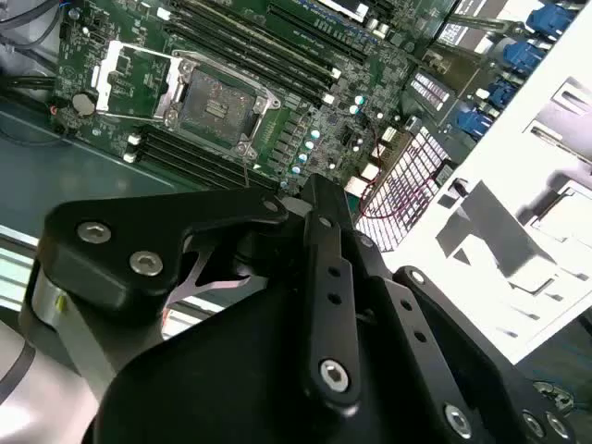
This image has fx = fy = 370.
camera range to the spot at (65, 150):
34.3 centimetres
estimated 3D distance, the spot at (65, 150) to the spot at (175, 242):
33.2 centimetres
greater camera distance (the spot at (480, 160), the spot at (357, 428)):
The spot at (480, 160)
further back: the spot at (262, 265) or the spot at (175, 242):
The spot at (262, 265)
depth reading for the spot at (564, 135):
35.3 centimetres
estimated depth of the spot at (524, 197):
39.1 centimetres
